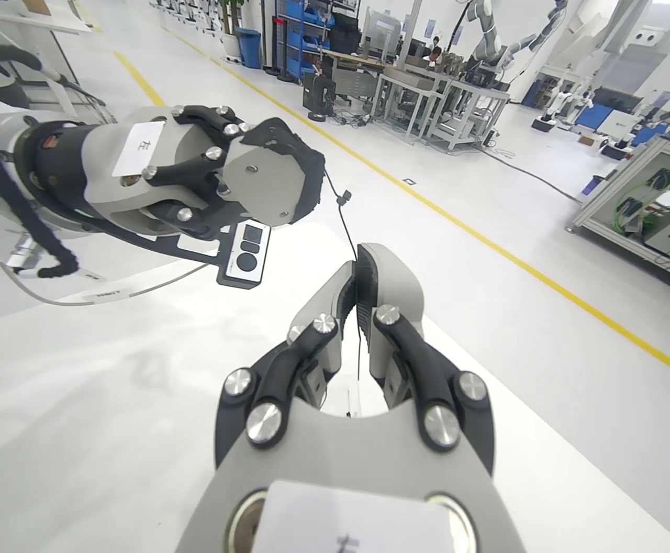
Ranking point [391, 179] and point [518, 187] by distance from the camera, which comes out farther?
point [518, 187]
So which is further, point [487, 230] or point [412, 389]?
point [487, 230]
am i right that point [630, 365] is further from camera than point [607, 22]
no
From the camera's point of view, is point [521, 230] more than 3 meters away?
no
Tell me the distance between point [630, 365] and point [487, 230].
approx. 1.25 meters
